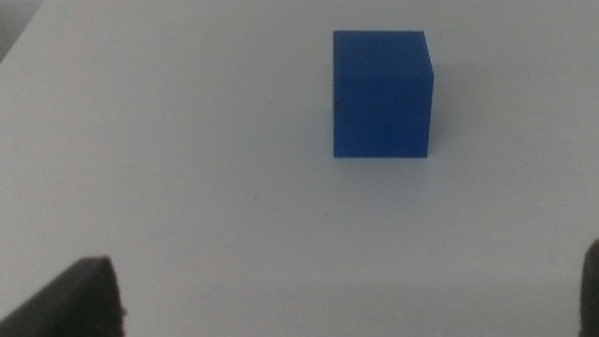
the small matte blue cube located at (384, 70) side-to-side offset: right by 0.8 inches
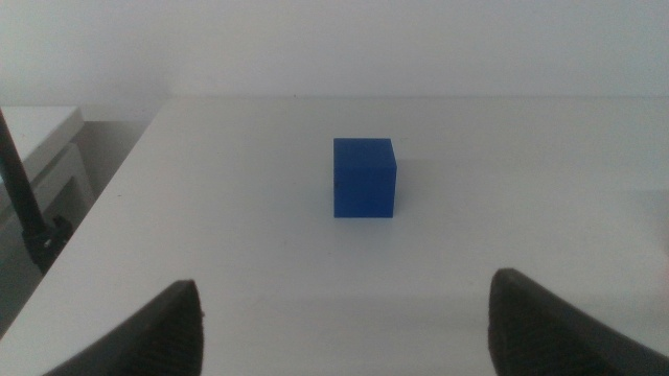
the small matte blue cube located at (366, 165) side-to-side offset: right by 0.8 inches
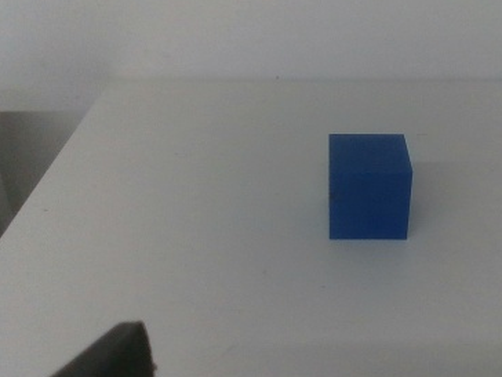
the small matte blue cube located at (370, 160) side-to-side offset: right by 0.9 inches
